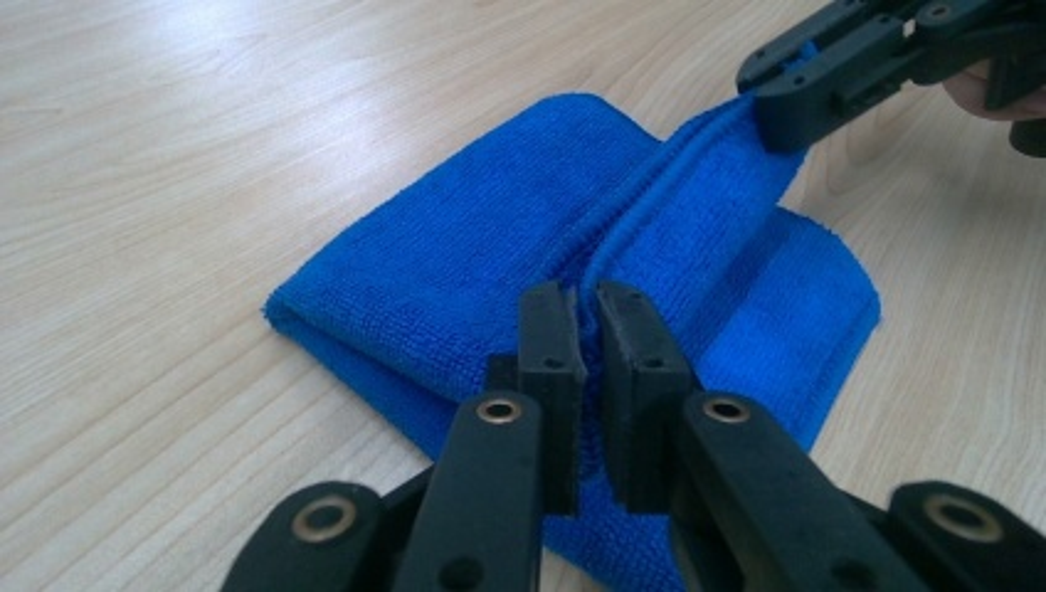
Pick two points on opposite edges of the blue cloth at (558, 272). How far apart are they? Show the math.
Actual span ≈ 18.8 cm
Edge pixels: (288, 280), (856, 265)
Span in the image = √((856 − 288)² + (280 − 265)²) = 568 px
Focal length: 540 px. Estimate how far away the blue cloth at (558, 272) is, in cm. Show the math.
Depth = focal length × actual span / span in the image = 540 × 18.8 / 568 = 17.9 cm
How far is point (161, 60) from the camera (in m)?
0.257
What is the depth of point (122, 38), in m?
0.267
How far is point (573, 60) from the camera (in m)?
0.285
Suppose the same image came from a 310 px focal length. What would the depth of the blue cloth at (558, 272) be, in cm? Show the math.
Depth = focal length × actual span / span in the image = 310 × 18.8 / 568 = 10.3 cm
